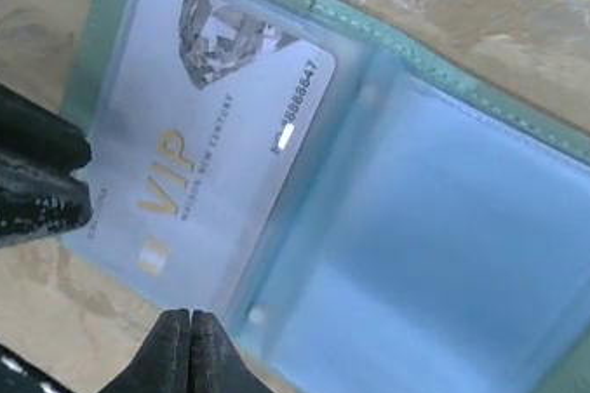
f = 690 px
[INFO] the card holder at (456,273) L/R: right
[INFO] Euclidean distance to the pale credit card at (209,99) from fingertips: 0.062 m
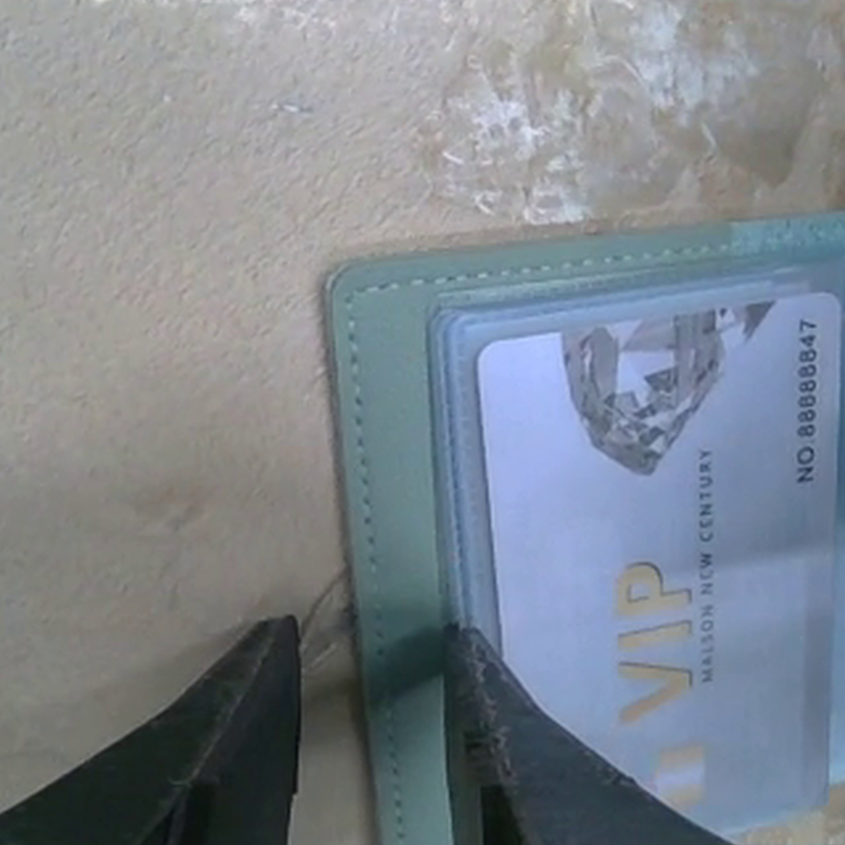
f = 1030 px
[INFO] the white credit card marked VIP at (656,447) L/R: right
